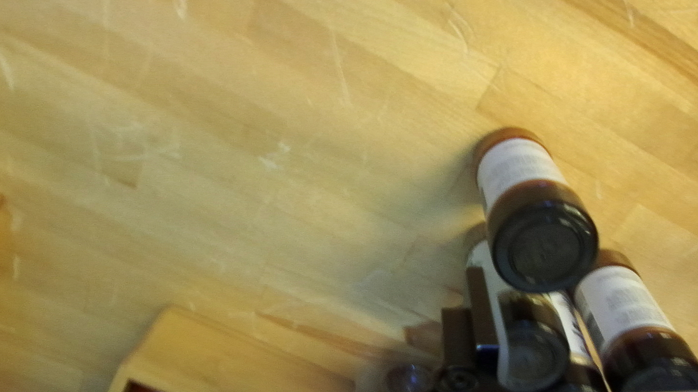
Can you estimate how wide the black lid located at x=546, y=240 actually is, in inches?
1.7 in
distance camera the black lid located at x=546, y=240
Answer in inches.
8.1 in
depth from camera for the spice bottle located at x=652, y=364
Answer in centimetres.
24.5 cm
